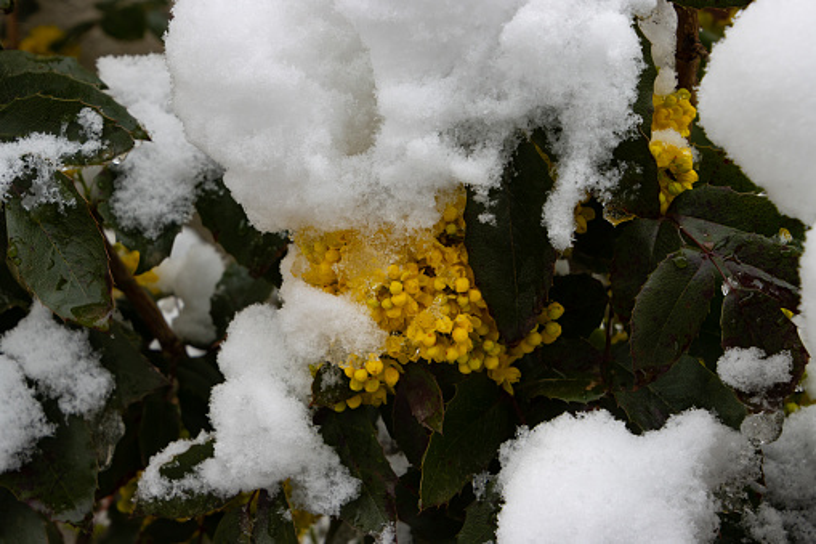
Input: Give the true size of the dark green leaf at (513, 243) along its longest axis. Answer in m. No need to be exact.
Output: Estimated 0.06 m.
